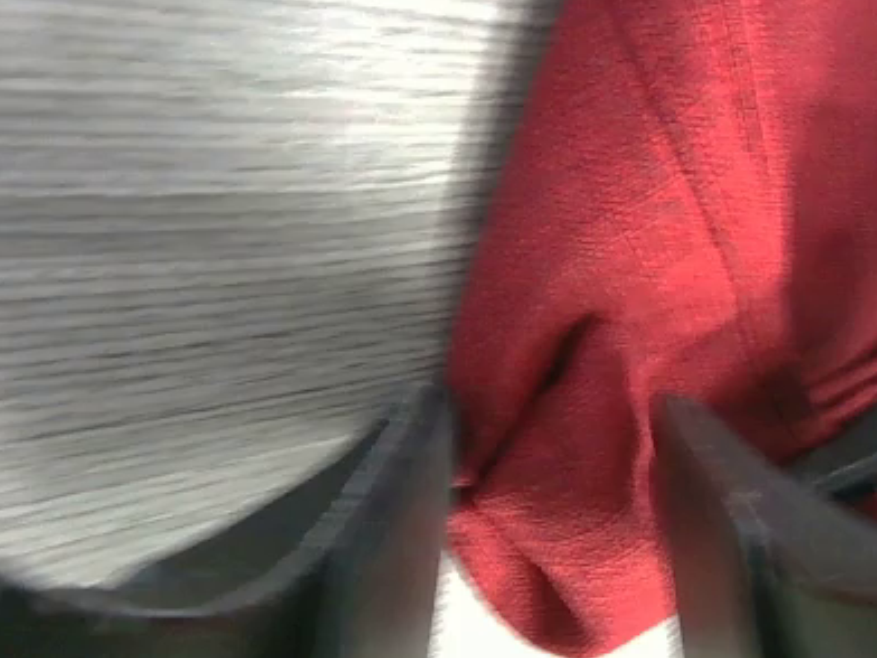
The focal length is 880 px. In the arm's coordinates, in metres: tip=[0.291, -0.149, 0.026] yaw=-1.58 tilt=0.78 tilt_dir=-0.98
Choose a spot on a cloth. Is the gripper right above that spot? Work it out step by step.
Cloth: at (819, 117)
Going straight down, the gripper lands at: (550, 407)
Gap right in the picture ≈ 0.081 m
Gap up in the picture ≈ 0.034 m
Picture right, in the arm's axes = (cos(yaw), sin(yaw)) = (cos(-1.58), sin(-1.58)) = (-0.009, -1.000)
Picture up, in the arm's axes = (-sin(yaw), cos(yaw)) = (1.000, -0.009)
Move = gap right * picture right + gap up * picture up = 0.081 * (-0.009, -1.000) + 0.034 * (1.000, -0.009) = (0.033, -0.081) m
Target = tip + move = (0.291, -0.149) + (0.033, -0.081) = (0.324, -0.230) m
Length of the move = sqrt(0.033^2 + (-0.081)^2) = 0.087 m
Lined up (within 0.02 m)? 0.087 >= 0.02, so no
